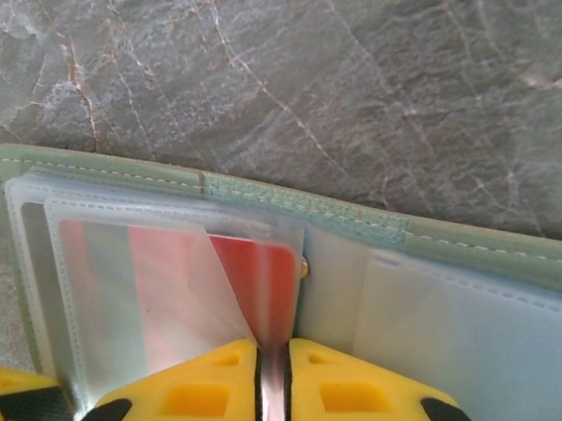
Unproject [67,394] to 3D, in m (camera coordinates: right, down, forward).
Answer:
(-0.065, 0.056, 0.116)

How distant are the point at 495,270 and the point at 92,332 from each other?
0.10 metres

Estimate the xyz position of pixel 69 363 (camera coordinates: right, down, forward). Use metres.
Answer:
(-0.064, 0.046, 0.116)

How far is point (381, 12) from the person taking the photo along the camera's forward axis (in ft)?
0.21

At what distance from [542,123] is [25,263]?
128mm

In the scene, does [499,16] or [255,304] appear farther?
[255,304]

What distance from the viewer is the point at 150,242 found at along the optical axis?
0.291 ft

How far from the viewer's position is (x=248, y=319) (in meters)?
0.09

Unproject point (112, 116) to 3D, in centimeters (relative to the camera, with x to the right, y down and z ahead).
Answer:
(-3.9, -2.2, 8.8)

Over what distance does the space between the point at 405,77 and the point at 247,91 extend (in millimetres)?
30

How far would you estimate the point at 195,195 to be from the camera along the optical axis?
0.286 feet

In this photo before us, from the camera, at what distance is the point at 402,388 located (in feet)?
0.22

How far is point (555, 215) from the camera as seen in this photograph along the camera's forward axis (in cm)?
6.7

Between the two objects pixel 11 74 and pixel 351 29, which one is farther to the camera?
pixel 11 74

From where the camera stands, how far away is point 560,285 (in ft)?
0.22

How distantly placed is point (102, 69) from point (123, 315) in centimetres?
6.1

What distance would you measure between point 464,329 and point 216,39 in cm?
7.3

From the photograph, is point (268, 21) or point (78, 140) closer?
point (268, 21)

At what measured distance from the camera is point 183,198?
0.286 feet

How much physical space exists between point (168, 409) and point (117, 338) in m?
0.04

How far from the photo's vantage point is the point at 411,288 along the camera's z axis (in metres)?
0.07
